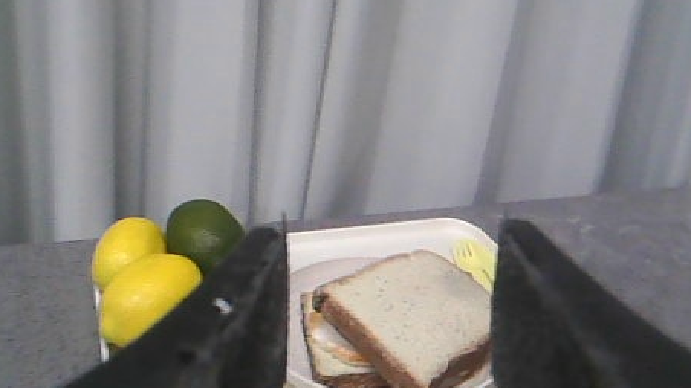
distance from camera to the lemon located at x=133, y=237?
588 millimeters
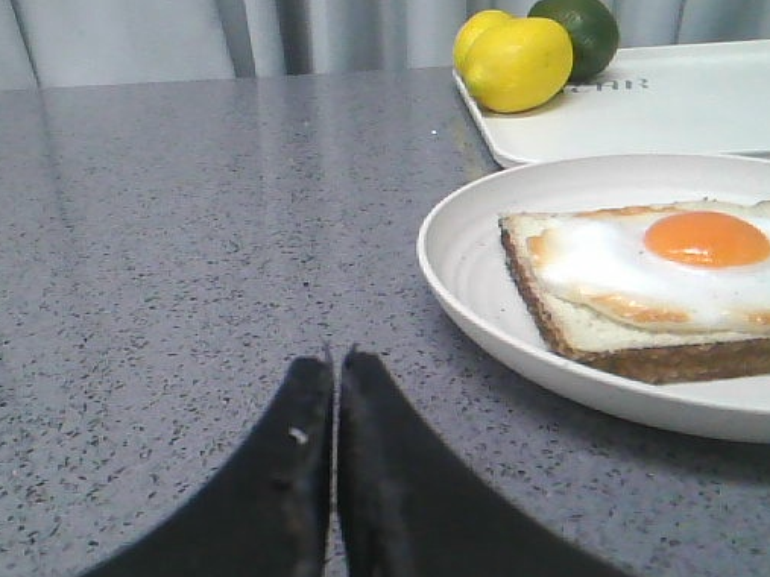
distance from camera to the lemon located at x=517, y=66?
489 millimeters
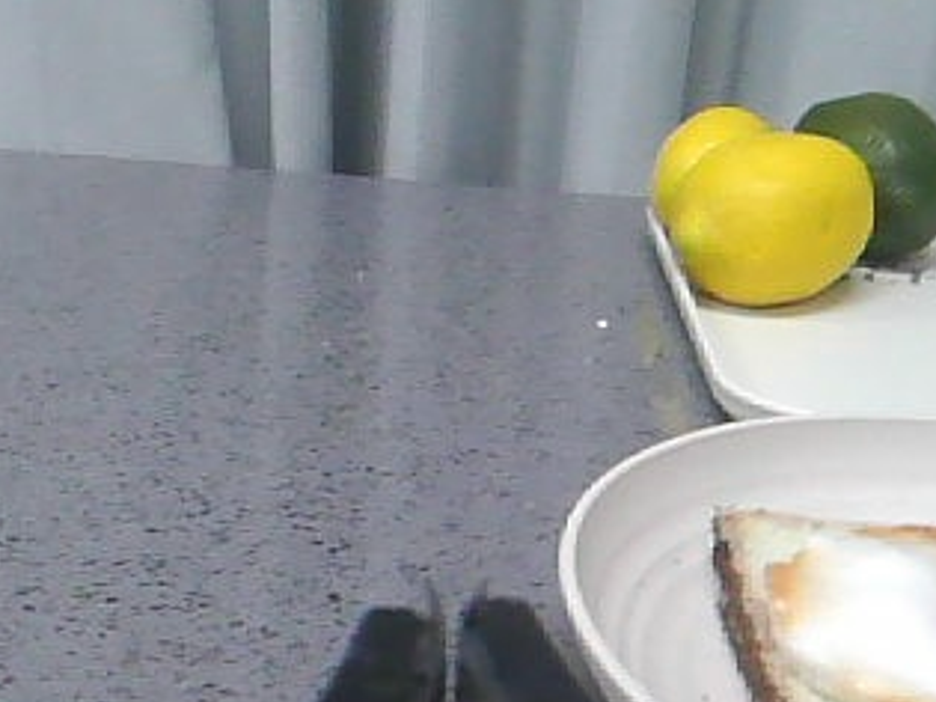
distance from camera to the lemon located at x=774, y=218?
509 millimeters
